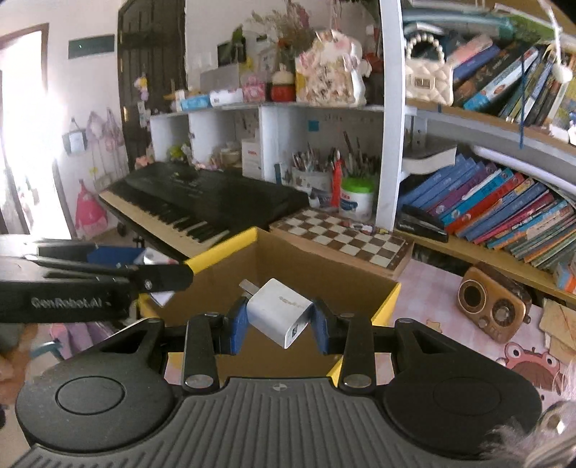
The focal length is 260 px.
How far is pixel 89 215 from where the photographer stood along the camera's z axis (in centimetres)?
194.5

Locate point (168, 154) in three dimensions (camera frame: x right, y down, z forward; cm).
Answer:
(-57.1, -44.5, 127.6)

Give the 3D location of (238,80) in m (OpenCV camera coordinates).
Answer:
(-0.155, -0.634, 0.935)

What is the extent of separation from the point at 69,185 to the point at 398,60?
246.5 centimetres

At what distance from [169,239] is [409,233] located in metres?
0.558

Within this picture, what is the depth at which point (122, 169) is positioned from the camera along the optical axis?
210.5 cm

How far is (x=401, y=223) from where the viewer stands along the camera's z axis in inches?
21.99

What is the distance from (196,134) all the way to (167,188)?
0.279m

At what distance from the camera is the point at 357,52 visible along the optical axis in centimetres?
43.7

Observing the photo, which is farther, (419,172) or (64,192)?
(64,192)

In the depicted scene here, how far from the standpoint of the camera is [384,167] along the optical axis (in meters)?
0.503

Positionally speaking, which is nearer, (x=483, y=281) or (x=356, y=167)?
(x=483, y=281)

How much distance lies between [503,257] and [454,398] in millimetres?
611

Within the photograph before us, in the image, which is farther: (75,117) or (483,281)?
(75,117)

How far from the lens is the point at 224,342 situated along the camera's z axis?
3.66 inches

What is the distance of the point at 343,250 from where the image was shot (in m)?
0.483

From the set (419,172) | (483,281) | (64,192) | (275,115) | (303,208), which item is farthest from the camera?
(64,192)

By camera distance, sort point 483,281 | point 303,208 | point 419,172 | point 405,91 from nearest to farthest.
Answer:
point 483,281 → point 405,91 → point 419,172 → point 303,208

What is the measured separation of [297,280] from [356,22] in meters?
0.720

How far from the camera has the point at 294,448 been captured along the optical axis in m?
0.037

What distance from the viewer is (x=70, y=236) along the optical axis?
1949 mm

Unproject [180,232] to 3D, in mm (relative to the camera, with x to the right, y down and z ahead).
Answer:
(-242, -18, 639)

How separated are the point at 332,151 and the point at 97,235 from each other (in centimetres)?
222.0
